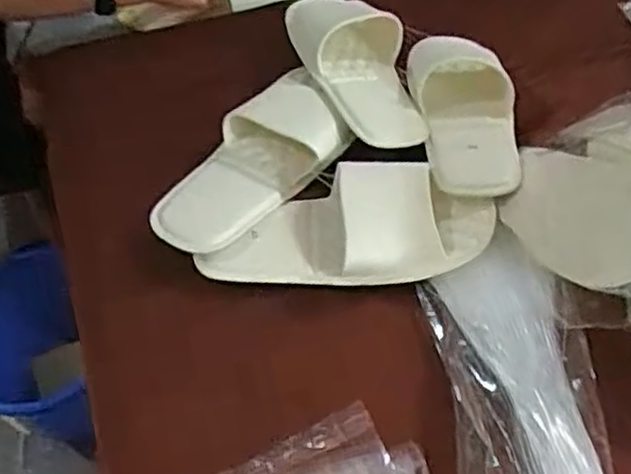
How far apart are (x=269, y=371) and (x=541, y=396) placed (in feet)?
0.79

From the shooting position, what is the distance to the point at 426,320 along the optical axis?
2.025 feet

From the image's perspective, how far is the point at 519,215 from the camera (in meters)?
0.62

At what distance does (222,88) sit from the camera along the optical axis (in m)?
0.90

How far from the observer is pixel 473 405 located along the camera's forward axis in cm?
57.8

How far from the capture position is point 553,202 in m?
0.60

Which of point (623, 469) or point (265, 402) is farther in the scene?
point (265, 402)

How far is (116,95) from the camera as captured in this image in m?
0.94

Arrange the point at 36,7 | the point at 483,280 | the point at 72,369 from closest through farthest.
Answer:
1. the point at 483,280
2. the point at 36,7
3. the point at 72,369

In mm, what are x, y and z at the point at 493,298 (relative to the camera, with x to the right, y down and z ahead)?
(153, 53, 606)

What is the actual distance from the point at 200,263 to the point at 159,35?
0.38m

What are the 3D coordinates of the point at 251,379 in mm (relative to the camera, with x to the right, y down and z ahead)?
(-59, 132, 667)

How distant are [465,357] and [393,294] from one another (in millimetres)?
83

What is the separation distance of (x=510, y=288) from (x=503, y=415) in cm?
10.5

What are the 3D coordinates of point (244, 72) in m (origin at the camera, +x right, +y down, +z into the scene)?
(-0.088, -0.206, 0.878)

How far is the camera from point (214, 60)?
2.882 feet

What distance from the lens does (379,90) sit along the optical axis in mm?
724

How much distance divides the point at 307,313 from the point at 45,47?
1.738 ft

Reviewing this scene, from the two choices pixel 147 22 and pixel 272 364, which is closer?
pixel 272 364

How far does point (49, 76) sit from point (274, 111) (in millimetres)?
391

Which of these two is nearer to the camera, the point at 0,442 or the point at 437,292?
the point at 437,292

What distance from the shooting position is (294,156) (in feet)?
2.25

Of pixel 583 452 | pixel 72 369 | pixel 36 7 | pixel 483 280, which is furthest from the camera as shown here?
pixel 72 369
